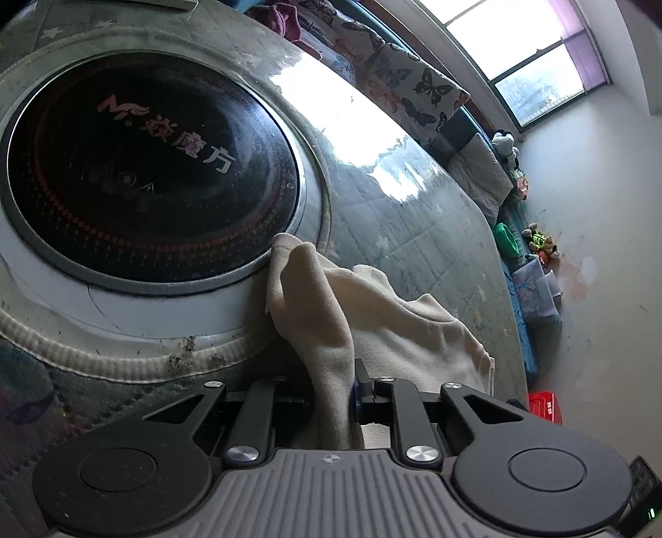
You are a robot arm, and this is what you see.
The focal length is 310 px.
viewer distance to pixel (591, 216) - 5.6 feet.
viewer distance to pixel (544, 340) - 5.9 feet.
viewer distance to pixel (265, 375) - 0.5 feet.
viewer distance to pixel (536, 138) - 7.5 feet.
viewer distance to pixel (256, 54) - 0.9 feet.
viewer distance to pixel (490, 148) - 6.0 feet.
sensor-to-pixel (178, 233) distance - 0.5 feet.
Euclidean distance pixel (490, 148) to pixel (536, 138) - 3.6 feet.
